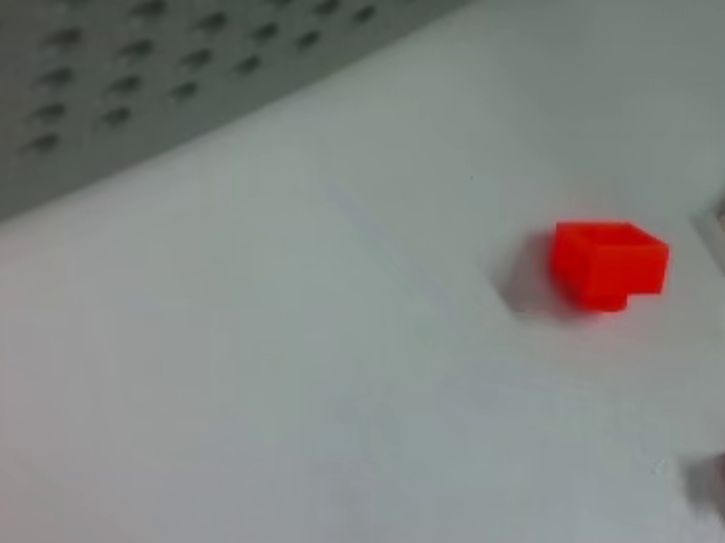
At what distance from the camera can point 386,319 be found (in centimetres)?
21.9

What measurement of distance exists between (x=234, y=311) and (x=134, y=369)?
1.9 centimetres

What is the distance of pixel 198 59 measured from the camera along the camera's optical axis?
171 millimetres

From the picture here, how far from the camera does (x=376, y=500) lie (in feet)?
0.688

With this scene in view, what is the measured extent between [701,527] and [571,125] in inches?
3.12

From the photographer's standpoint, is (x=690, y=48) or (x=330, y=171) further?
(x=690, y=48)

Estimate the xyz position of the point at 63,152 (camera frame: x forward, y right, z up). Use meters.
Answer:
(0.177, -0.040, 0.016)

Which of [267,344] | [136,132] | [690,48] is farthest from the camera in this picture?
[690,48]

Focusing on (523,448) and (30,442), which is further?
(523,448)

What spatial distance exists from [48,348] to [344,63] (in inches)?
2.70

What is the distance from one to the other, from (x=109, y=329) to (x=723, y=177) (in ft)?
0.409

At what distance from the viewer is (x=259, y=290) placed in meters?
0.214

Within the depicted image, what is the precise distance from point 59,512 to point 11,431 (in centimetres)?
1.4

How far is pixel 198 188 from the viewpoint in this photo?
0.215m

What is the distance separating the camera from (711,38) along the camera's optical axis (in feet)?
0.851

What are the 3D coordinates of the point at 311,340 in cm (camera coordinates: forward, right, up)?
(21.4, -0.9, -1.2)

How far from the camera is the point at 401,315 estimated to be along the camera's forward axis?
22.0 cm

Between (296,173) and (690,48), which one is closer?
(296,173)

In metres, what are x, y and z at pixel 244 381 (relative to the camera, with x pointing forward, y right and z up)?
(0.208, -0.019, -0.018)

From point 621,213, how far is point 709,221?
2.0 cm

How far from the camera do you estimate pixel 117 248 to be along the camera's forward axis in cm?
20.8

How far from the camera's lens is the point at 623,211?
241mm

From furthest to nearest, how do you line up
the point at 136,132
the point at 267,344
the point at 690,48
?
the point at 690,48 → the point at 267,344 → the point at 136,132
